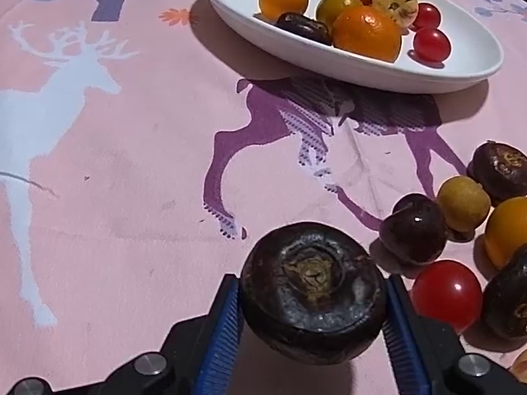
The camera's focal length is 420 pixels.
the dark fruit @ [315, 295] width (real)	1.6 inches
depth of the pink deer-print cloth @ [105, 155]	7.2 inches
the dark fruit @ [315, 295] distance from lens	4.2 inches
